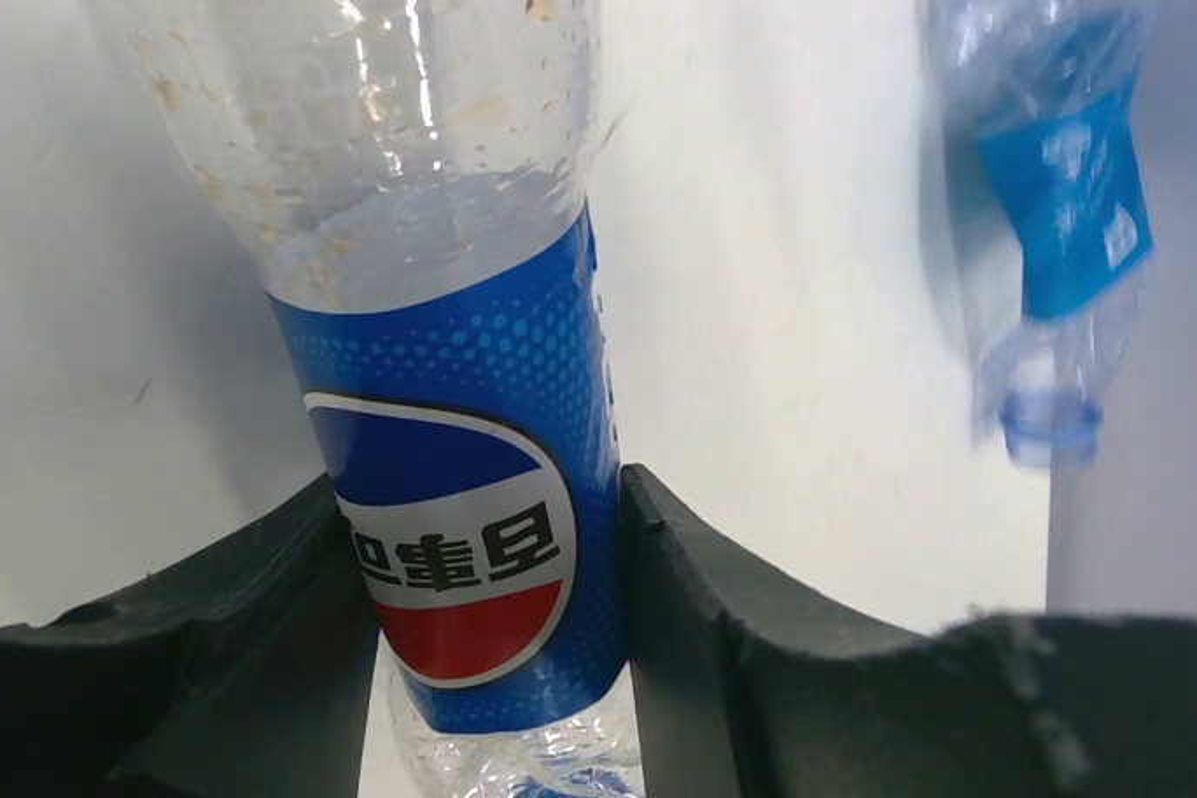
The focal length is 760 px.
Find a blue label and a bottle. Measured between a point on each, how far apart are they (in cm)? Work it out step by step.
Blue label: at (455, 385), depth: about 9.8 cm
Bottle: at (373, 84), depth: about 8.7 cm
Difference across the image: about 3.6 cm
Depth difference = 9.8 - 8.7 = 1.1 cm
Total distance = sqrt(difference across the image^2 + depth difference^2) = sqrt(3.6^2 + 1.1^2) = 3.8 cm
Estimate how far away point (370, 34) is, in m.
0.09
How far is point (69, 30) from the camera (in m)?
0.12
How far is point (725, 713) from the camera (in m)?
0.06
